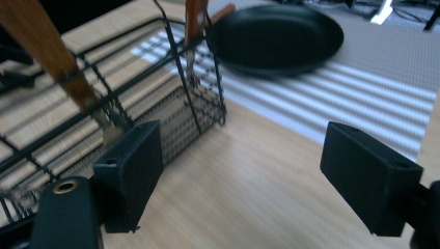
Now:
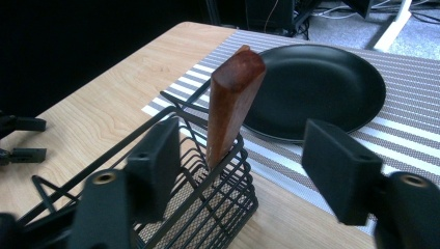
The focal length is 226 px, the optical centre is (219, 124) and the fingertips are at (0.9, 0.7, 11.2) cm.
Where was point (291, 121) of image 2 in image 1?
[263, 62]
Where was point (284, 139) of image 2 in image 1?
[255, 71]
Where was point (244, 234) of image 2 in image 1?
[214, 140]
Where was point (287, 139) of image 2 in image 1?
[257, 71]
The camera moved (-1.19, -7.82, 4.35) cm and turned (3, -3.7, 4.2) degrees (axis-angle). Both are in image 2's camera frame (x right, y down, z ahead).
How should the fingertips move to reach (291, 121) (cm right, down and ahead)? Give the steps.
In image 1: (263, 62)
Lens distortion: small
Without the rotation = (263, 62) rotated by (-3, 3.7, -4.2) degrees = (273, 70)
Parallax in y = 70 - 121 = -51 px
Pixels from centre = 70 - 124 = -54 px
Depth = (focal length × move down - pixels from centre × move ahead) / parallax = (226 × (-7.82) - (-54) × 4.35) / (-51) = (-1767.32 - (-234.9)) / (-51) = -1532.42 / (-51) = 30.0 cm
Right of the camera = (x - centre x) × depth / focal length = (291 - 219) × 30.0 / 226 = 9.6 cm
Down from the camera = (y - centre y) × depth / focal length = (121 - 124) × 30.0 / 226 = -0.4 cm
From the fingertips = (right, down, depth) - fingertips = (9.6, -0.4, 30.0) - (0.9, 0.7, 11.2) = (8.7, -1.1, 18.8) cm
Between the fingers? no
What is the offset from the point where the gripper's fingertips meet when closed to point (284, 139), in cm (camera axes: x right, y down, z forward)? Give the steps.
In image 1: (255, 71)
Lens distortion: small
Without the rotation = (255, 71) rotated by (-3, 3.7, -4.2) degrees = (266, 80)
Parallax in y = 80 - 139 = -59 px
Pixels from centre = 80 - 124 = -44 px
Depth = (focal length × move down - pixels from centre × move ahead) / parallax = (226 × (-7.82) - (-44) × 4.35) / (-59) = (-1767.32 - (-191.4)) / (-59) = -1575.92 / (-59) = 26.7 cm
Right of the camera = (x - centre x) × depth / focal length = (284 - 219) × 26.7 / 226 = 7.7 cm
Down from the camera = (y - centre y) × depth / focal length = (139 - 124) × 26.7 / 226 = 1.8 cm
From the fingertips = (right, down, depth) - fingertips = (7.7, 1.8, 26.7) - (0.9, 0.7, 11.2) = (6.8, 1.1, 15.5) cm
Between the fingers? no
